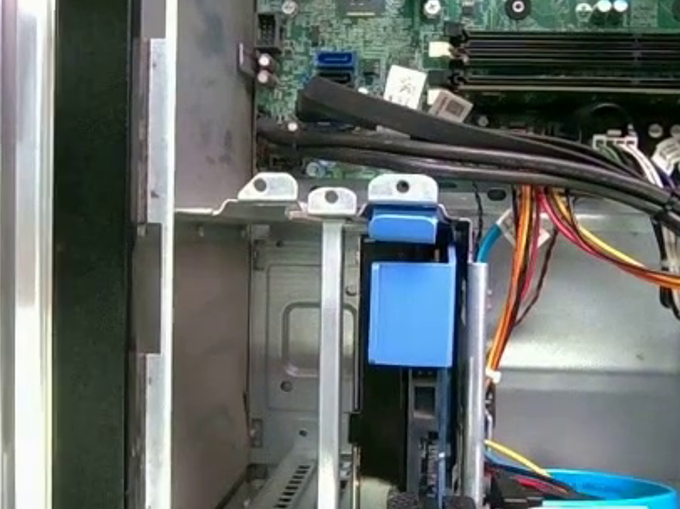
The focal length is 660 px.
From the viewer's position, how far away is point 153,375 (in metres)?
0.165

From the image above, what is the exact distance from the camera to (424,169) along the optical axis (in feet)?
0.759

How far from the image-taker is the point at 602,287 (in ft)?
1.010

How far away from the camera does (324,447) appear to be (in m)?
0.172

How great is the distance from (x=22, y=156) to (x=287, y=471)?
20.8 centimetres

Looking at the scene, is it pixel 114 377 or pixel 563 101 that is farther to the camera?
pixel 563 101

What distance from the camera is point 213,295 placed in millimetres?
272

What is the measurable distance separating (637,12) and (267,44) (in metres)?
0.168

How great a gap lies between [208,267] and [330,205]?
113mm

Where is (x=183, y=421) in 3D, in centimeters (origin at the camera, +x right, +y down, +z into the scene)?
(-5.3, 5.7, 23.2)

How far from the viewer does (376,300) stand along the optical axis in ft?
0.542

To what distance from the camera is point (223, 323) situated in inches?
11.24

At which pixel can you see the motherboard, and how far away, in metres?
[608, 15], 0.288 metres

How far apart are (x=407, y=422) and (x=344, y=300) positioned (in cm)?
3.6

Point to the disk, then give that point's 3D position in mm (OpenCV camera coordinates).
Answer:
(407,417), at (18, 42, 171)

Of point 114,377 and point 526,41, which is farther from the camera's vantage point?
point 526,41

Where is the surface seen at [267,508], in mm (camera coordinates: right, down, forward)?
(-28, 98, 259)

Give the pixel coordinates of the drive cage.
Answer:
[319,352]

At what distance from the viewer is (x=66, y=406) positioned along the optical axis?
6.33 inches

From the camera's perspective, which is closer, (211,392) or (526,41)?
(211,392)
